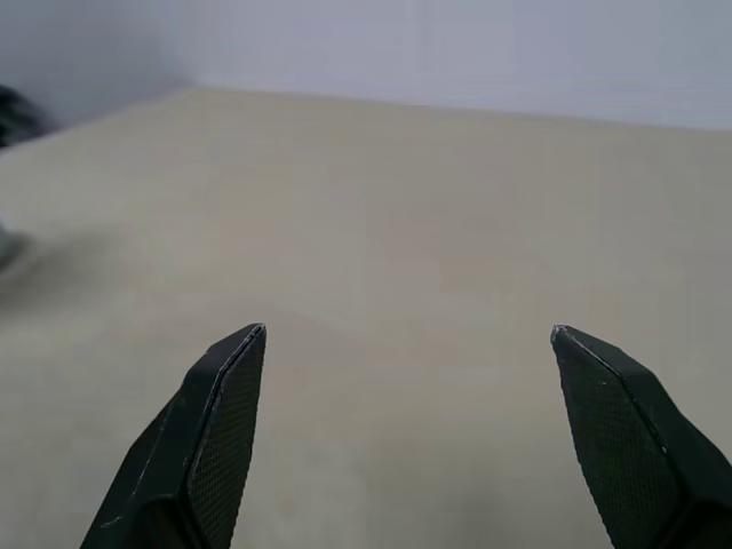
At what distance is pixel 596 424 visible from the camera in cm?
8.3

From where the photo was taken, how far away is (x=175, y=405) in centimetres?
7.2

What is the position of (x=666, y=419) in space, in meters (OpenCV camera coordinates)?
(0.048, 0.022, 0.069)

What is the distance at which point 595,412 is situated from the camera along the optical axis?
84 mm

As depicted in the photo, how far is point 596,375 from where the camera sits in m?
0.083

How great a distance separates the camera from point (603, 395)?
81 mm

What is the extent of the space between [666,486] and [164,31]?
0.989 m

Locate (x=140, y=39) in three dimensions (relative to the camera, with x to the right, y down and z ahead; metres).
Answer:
(-0.417, -0.447, 0.846)

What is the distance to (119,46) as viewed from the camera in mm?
864

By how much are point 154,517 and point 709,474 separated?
7.6cm

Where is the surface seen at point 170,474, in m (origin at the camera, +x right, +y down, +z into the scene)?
(-0.026, 0.028, 0.062)

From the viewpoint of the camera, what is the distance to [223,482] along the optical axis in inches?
2.88

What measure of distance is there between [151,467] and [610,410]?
0.246 ft

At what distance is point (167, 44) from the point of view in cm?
83.4

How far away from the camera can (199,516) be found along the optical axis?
0.064 m

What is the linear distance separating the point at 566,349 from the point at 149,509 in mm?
82
